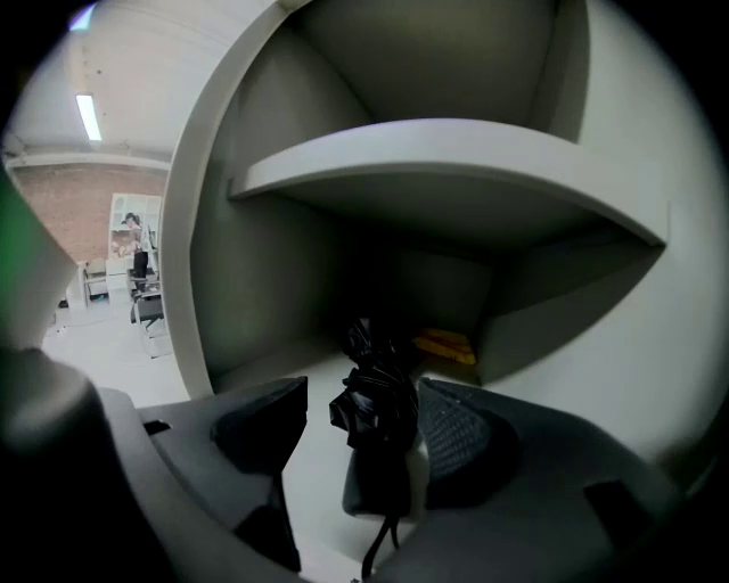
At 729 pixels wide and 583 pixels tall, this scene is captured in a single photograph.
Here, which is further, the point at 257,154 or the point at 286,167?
the point at 257,154

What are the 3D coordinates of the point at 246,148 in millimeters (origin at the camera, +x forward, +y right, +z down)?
(118, -114, -140)

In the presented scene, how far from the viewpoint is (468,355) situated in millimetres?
274

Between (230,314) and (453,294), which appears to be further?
(453,294)

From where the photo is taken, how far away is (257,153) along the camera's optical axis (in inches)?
5.07

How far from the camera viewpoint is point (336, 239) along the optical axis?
0.940 feet

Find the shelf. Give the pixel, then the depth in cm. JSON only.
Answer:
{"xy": [455, 171], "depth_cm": 5.5}

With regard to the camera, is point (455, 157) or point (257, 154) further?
point (257, 154)

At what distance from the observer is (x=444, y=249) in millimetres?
346

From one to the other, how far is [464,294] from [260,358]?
1.287 ft

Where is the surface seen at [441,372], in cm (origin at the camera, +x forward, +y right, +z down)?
(24.8, 12.4, 12.9)

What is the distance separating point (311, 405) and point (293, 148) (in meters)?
0.210

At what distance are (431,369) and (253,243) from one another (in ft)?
1.000

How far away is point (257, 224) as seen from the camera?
0.160m

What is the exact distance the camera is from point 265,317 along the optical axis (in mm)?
201

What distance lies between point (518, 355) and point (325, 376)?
0.226 m

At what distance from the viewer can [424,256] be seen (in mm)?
373

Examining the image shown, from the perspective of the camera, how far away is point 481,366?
24.6cm
